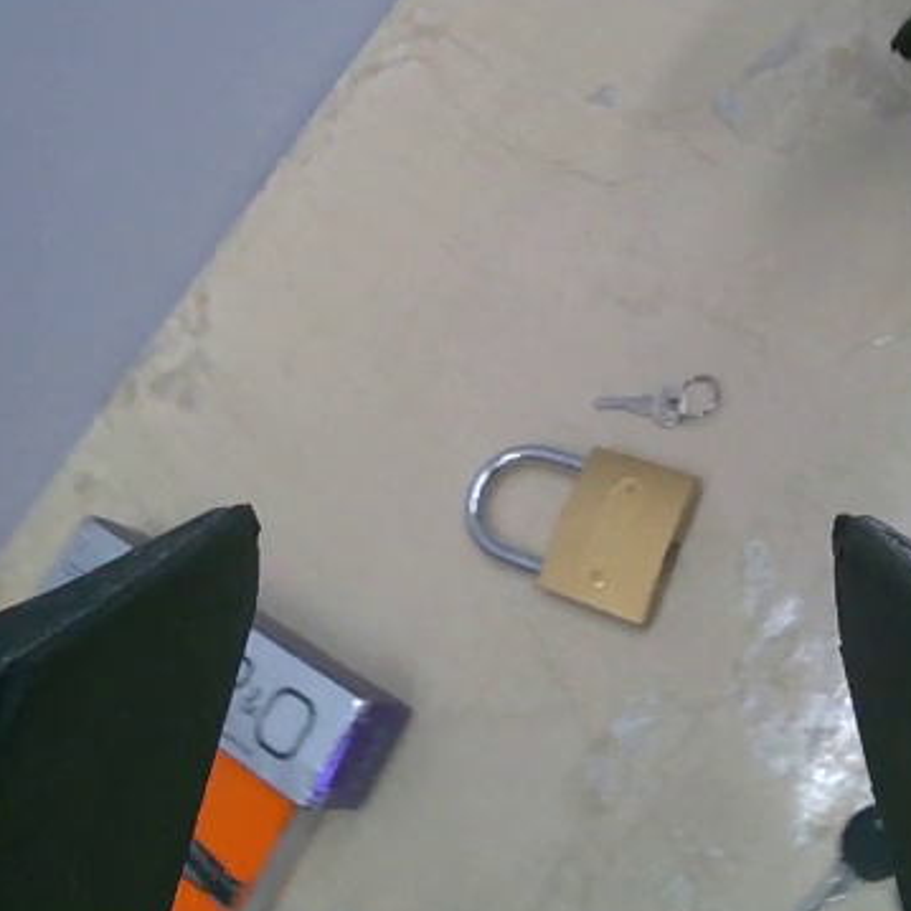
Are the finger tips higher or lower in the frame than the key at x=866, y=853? In the frame, the finger tips appear higher than the key at x=866, y=853.
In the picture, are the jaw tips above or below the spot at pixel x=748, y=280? The jaw tips appear below the spot at pixel x=748, y=280 in the picture.
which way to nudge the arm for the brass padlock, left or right It's right for the brass padlock.
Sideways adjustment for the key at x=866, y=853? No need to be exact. 10 centimetres to the right or so.
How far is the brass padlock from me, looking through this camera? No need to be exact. Its depth is about 42 centimetres.
